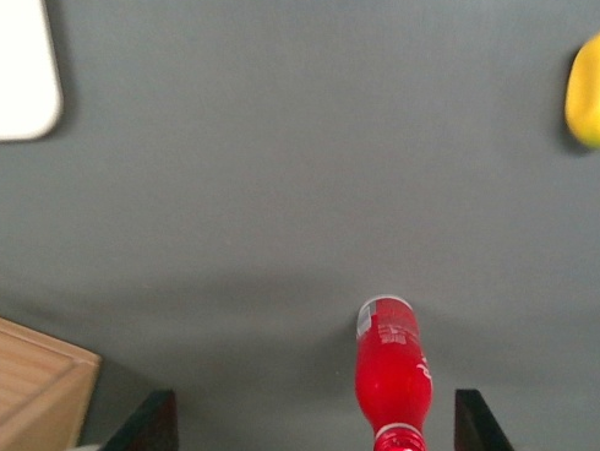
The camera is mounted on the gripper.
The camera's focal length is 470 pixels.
Straight-line distance, the bottle @ (393, 384) to pixel (350, 352): 153 mm.
Straight-line distance, pixel (462, 338) to pixel (568, 53): 245 mm.
Straight-line distance, pixel (83, 340) to pixel (258, 342): 159 mm.
Straight-line distance, pixel (396, 352) to pixel (184, 64): 268 mm.
Given the bottle @ (393, 384) and pixel (568, 53), the farther one from the lens is pixel (568, 53).
